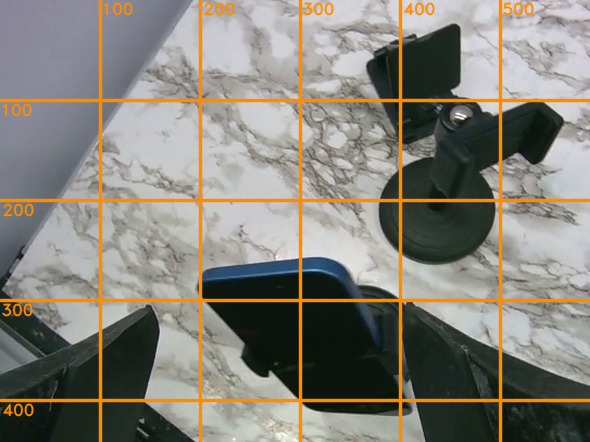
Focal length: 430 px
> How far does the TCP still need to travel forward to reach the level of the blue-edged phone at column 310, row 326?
0.9 inches.
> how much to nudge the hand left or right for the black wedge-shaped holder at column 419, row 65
Right: 4.8 inches.
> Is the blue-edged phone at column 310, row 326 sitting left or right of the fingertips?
Right.
